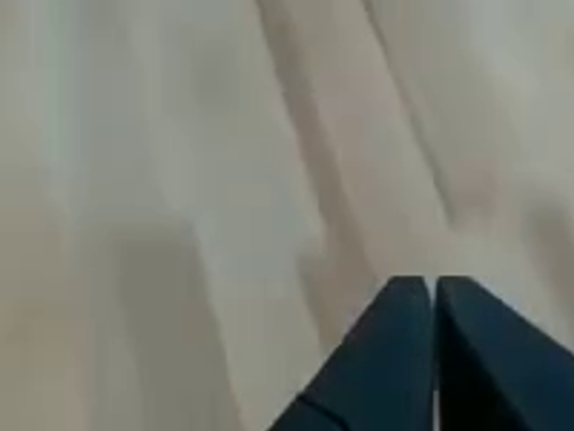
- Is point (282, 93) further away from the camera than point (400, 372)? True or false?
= true
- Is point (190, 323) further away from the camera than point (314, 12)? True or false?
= false
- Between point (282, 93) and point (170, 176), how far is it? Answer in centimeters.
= 5.5
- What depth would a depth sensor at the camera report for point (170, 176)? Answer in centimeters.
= 33.2
